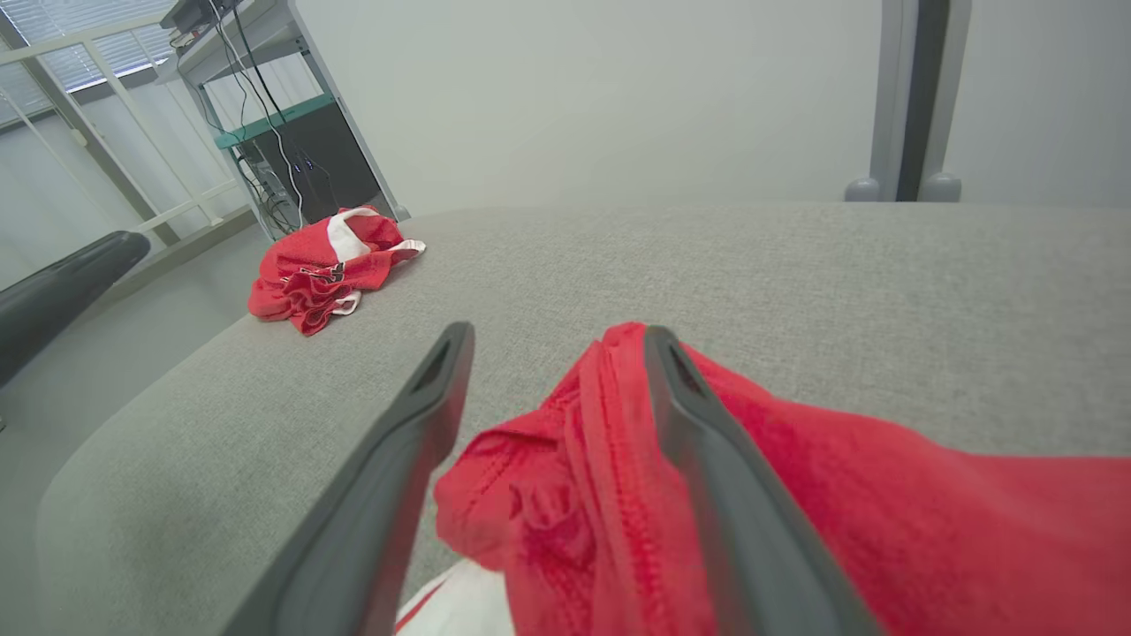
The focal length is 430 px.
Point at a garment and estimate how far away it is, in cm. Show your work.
Position in the image: (328, 261)
Edge pixels: (264, 319), (383, 217)
Apparent span = sqrt((383 - 264)^2 + (319 - 217)^2) = 157 px
Real span ≈ 14.8 cm
Depth = focal length * real span / apparent span = 430 * 14.8 / 157 = 40.5 cm
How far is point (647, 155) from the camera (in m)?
0.693
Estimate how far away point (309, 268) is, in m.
0.381
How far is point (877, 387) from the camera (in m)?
0.167
